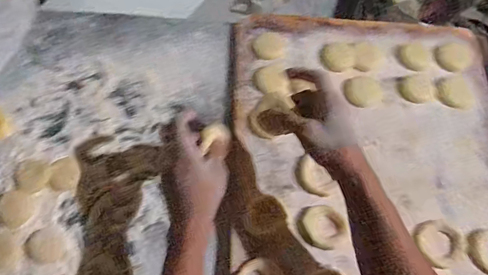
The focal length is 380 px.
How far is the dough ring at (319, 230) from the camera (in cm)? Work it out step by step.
Endpoints: (297, 227), (347, 227)
True size ≈ 7.2 cm
Size in the image = 347 − 297 = 50 px
Distance = focal length × true size ÷ size in the image = 380 × 7.2 ÷ 50 = 54.7 cm
